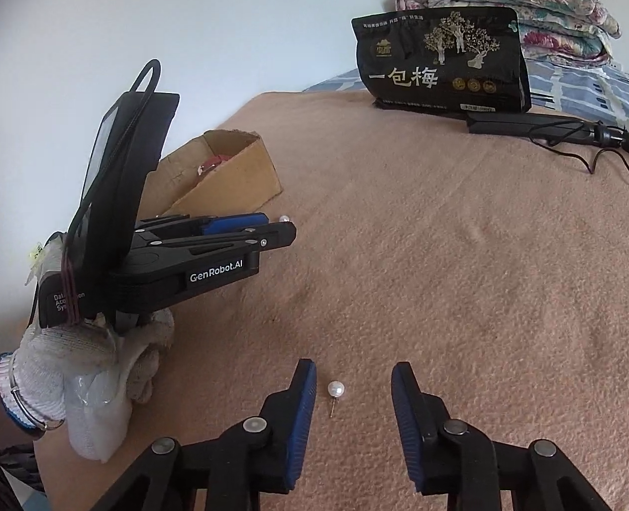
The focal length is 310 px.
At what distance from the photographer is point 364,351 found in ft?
0.53

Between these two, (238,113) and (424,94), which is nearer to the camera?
(424,94)

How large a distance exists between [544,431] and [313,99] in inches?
23.78

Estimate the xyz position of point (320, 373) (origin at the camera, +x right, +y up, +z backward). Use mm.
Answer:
(3, -64, -159)

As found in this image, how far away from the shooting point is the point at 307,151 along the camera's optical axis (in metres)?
0.37

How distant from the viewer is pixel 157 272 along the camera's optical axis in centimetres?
12.3

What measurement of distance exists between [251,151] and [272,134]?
21.8 centimetres

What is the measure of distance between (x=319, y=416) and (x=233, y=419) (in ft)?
0.17

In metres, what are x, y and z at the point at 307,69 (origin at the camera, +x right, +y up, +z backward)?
(-0.034, 0.516, -0.737)

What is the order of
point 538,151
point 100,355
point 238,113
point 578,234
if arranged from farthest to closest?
point 238,113 > point 538,151 > point 578,234 > point 100,355

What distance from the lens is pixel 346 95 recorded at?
51.1cm

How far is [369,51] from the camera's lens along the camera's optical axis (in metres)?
0.37

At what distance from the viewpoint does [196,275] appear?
0.14 meters

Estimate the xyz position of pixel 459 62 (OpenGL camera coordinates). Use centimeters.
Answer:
(16.5, 24.2, -28.9)

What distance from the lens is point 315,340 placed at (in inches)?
6.89

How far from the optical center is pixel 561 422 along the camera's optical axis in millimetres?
93

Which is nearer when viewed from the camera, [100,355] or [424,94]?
[100,355]

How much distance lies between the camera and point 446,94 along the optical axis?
1.074 ft

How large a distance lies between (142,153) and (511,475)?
17.7 cm

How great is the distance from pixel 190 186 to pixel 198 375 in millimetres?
296

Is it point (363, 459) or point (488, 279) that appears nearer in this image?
point (363, 459)

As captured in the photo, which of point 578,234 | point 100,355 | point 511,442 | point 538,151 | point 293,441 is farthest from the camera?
point 538,151

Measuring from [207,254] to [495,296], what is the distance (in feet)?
0.52
